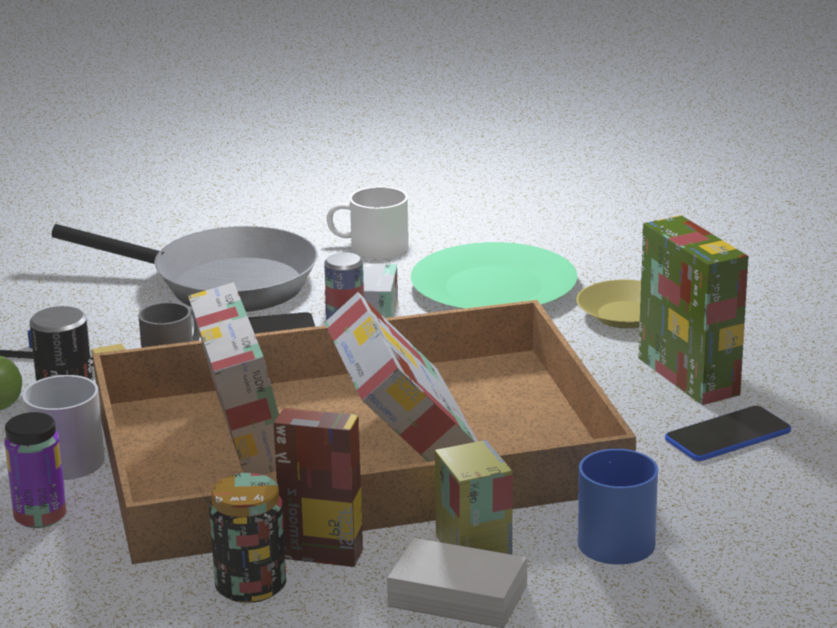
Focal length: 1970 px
Please tell me the depth of the plate at pixel 493,275 as seen from the camera.
1. 4.84 meters
2. 1.77 meters
3. 2.93 meters
Answer: 3
Please tell me the depth of the can at pixel 60,343 as seen from the camera.
1. 2.55 meters
2. 7.16 meters
3. 11.99 meters
4. 4.27 meters
Answer: 1
Please tell me the depth of the box at pixel 320,486 as seen from the camera.
1. 1.02 meters
2. 0.48 meters
3. 2.18 meters
4. 4.67 meters
Answer: 3
Please tell me the depth of pixel 2,91 as seen from the camera.
1. 3.75 meters
2. 6.56 meters
Answer: 1
Please tell me the depth of pixel 160,364 as seen from the camera.
1. 1.39 meters
2. 2.57 meters
Answer: 2
Please tell me the depth of pixel 431,386 as seen from the camera.
1. 3.49 meters
2. 2.41 meters
Answer: 2
Compare the depth of pixel 788,221 and pixel 702,485; which is closer to the camera?
1. pixel 702,485
2. pixel 788,221
Answer: 1
